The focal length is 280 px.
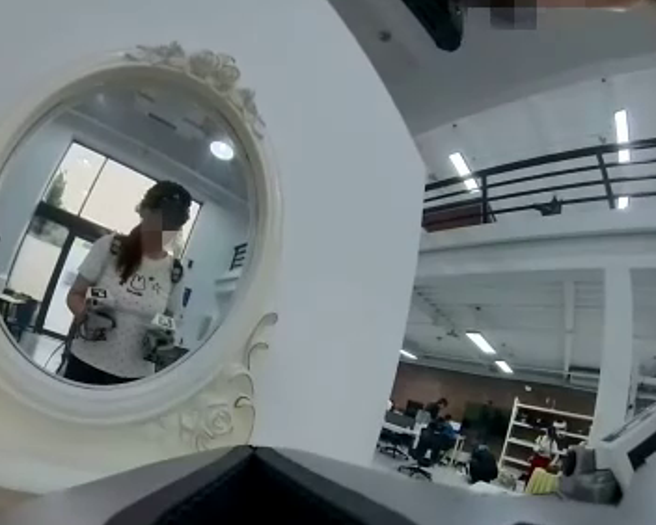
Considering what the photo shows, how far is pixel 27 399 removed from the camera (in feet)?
0.676

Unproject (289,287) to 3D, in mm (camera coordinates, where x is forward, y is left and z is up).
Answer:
(587, 79, -52)

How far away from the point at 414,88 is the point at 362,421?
5.030 meters

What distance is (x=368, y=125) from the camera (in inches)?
36.69

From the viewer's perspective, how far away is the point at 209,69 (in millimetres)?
467

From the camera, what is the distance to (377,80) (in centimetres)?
105.8

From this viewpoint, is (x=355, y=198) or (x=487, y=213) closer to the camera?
(x=355, y=198)

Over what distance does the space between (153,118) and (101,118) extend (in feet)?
0.306

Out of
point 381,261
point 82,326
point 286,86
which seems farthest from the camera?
point 381,261

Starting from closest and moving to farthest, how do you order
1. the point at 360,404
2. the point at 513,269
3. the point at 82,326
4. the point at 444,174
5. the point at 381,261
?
the point at 82,326, the point at 360,404, the point at 381,261, the point at 513,269, the point at 444,174

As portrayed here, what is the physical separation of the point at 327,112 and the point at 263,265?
0.502 meters

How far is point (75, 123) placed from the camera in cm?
32.8

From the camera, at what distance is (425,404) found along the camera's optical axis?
558.1cm

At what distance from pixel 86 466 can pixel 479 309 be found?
15.325 feet

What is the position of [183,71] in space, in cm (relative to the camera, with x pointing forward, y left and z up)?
(43.9, 24.2, 36.8)

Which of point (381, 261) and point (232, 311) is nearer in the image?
point (232, 311)

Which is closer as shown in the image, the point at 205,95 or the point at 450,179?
the point at 205,95

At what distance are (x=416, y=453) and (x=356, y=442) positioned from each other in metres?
4.992

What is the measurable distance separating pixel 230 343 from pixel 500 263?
2.874 meters

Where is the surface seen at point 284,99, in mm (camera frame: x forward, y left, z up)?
(642, 88, 393)

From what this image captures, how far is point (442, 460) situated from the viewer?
4848 mm

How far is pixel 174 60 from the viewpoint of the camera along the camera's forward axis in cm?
42.1

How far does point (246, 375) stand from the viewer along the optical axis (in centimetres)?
46.8
